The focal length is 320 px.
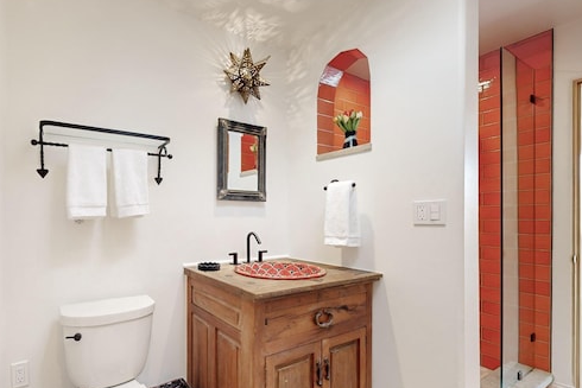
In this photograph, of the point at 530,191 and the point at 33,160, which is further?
the point at 530,191

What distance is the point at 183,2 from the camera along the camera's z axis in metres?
1.97

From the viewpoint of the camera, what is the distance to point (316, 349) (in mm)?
1537

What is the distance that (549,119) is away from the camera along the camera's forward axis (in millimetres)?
2415

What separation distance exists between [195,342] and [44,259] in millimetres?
904

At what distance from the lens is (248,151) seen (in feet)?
7.46

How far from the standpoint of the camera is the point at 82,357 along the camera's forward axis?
136 cm

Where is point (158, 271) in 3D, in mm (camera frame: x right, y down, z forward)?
(-782, 457, 1822)

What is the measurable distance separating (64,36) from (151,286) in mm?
1401

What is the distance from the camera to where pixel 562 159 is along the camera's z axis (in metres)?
2.34

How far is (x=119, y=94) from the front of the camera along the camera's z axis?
70.4 inches

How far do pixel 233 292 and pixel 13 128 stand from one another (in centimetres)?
130

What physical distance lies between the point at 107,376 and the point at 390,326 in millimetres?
1440

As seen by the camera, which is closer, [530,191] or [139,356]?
[139,356]

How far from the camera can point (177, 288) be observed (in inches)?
74.0

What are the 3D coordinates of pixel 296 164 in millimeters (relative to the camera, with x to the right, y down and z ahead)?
(32, -211, 2417)

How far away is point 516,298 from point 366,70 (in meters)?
2.10

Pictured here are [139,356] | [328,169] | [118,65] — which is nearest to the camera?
[139,356]

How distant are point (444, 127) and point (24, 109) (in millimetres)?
2017

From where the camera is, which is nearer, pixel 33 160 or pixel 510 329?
pixel 33 160

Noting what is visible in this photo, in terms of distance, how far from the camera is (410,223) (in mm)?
1703

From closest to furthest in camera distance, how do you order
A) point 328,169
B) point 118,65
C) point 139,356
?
point 139,356 < point 118,65 < point 328,169

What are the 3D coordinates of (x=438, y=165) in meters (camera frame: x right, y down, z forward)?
(0.71, -0.13, 1.62)
